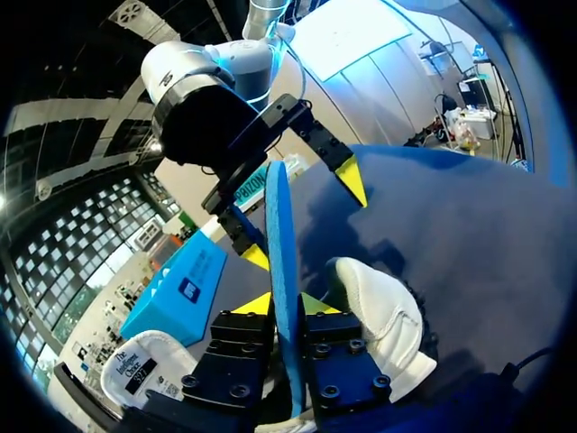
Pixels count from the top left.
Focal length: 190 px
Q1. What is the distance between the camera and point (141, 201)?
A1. 271.9 in

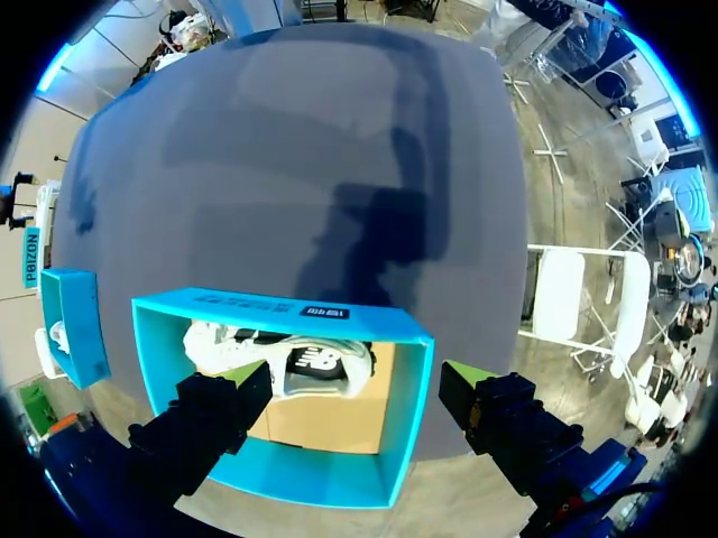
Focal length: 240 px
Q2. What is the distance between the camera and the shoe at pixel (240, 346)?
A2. 10.4 in

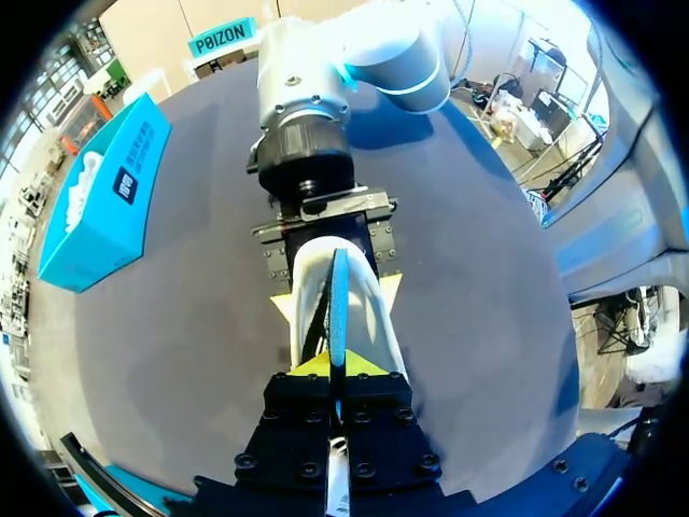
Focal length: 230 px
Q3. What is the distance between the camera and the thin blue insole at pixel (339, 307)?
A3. 4.0 in

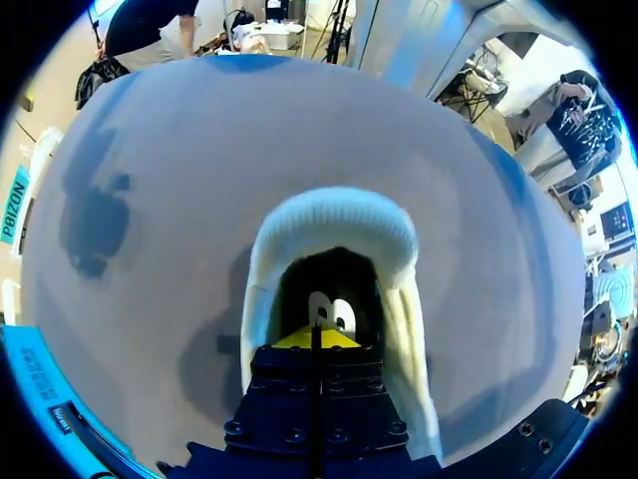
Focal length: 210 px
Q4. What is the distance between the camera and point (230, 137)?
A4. 7.3 in

